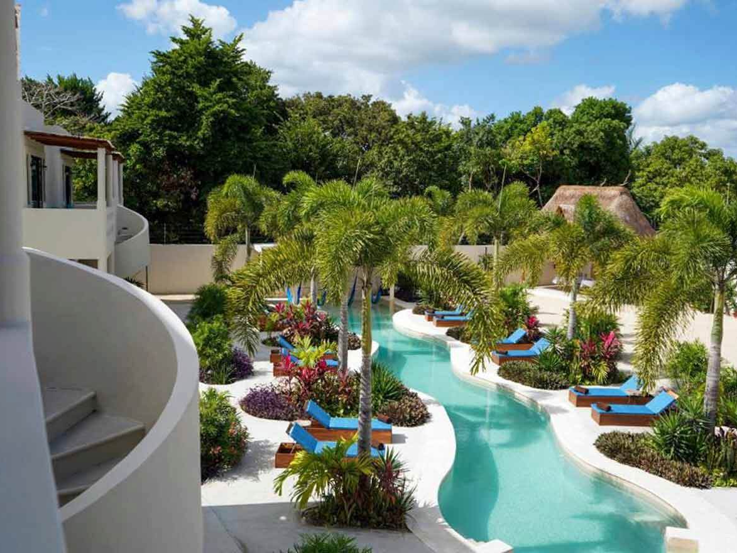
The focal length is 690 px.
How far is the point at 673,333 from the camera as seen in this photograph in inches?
407

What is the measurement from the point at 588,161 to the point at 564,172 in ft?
5.84

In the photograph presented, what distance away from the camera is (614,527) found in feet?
29.4

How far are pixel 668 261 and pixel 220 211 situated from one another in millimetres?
15317

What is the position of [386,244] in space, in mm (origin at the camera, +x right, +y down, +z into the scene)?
(240, -432, 9310)

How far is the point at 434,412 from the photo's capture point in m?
12.7

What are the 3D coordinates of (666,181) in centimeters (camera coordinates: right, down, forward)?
(1826, -582, 4158)

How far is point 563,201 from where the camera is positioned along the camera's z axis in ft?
106

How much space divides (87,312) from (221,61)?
2400 centimetres

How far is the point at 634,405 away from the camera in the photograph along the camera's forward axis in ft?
42.1

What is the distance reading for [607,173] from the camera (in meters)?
42.2

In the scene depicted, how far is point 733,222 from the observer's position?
9914 millimetres

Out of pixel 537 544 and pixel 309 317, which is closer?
pixel 537 544

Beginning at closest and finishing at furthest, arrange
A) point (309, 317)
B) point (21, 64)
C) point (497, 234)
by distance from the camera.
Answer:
point (21, 64) < point (309, 317) < point (497, 234)

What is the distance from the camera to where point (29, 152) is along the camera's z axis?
16.6 metres

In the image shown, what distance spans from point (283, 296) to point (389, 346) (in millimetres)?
8347

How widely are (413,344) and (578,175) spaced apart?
2641 centimetres

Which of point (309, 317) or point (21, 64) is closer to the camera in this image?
point (21, 64)

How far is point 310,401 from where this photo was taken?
11019 millimetres

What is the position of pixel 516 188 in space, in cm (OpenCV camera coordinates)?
(503, -300, 2316)

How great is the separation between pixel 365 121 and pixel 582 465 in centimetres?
3392

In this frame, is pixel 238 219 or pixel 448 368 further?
pixel 238 219

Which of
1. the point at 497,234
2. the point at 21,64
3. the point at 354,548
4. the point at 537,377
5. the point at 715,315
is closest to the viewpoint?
the point at 21,64
